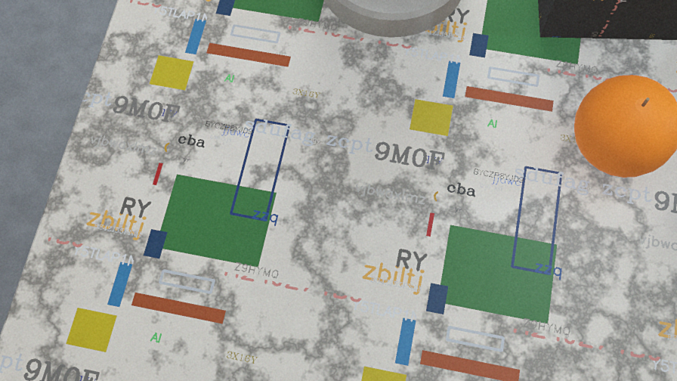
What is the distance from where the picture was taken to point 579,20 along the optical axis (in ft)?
2.145

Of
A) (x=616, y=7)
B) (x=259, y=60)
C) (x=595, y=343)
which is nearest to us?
(x=595, y=343)

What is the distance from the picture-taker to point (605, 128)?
1.912ft

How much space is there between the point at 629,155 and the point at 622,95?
0.044 meters

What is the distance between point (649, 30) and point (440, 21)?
174 mm

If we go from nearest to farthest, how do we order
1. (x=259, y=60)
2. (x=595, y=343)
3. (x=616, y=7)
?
(x=595, y=343) → (x=616, y=7) → (x=259, y=60)

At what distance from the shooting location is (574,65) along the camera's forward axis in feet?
2.203

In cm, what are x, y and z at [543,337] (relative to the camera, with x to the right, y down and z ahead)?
(15.4, 11.0, 59.3)

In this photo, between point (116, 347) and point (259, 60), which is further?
point (259, 60)

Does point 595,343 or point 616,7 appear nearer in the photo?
point 595,343

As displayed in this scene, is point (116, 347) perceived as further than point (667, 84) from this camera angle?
No

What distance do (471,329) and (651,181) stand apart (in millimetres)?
192

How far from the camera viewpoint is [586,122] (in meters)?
0.596

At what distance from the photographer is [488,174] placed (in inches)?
25.18

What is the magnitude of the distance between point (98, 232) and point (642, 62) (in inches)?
18.67

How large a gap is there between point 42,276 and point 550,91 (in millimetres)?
440

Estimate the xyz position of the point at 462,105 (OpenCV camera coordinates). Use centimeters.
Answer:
(10.4, -7.1, 66.1)

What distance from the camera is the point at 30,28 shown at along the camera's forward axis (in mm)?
1803

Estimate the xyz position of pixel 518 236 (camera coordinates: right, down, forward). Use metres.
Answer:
(0.142, 0.036, 0.621)

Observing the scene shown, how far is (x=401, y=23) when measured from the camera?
66.1 centimetres

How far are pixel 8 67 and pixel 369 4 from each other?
1.355m

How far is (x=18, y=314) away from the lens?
61.0cm

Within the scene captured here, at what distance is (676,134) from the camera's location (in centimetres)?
58.2
